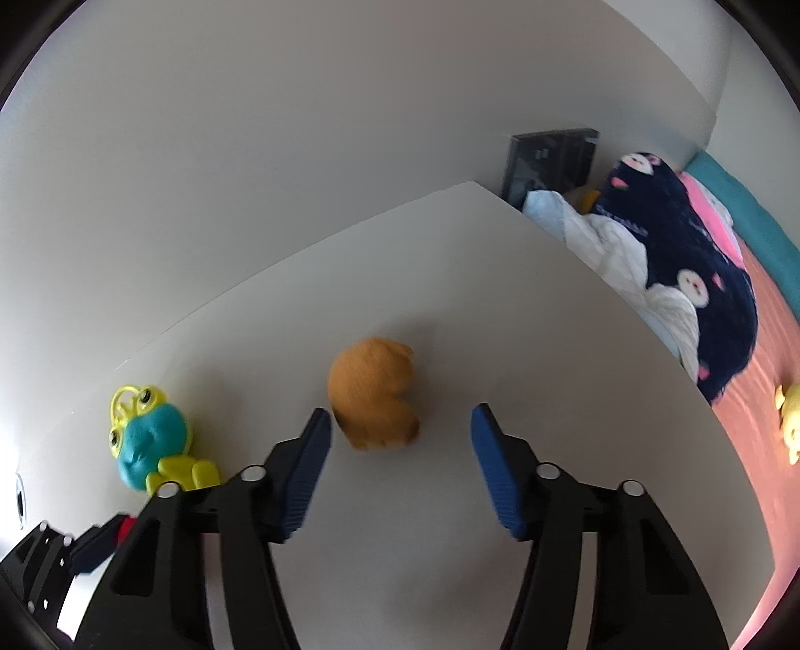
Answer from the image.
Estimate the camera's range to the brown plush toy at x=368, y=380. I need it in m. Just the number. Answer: 0.114
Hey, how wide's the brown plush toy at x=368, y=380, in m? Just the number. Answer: 0.031
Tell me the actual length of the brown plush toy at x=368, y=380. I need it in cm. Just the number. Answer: 4.3
